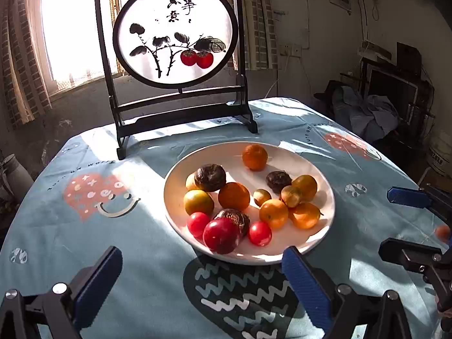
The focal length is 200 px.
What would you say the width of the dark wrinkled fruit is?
Somewhere near 4.3 cm.

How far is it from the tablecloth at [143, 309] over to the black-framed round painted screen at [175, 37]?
Somewhere around 52.8 cm.

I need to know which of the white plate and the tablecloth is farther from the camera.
The white plate sits farther back.

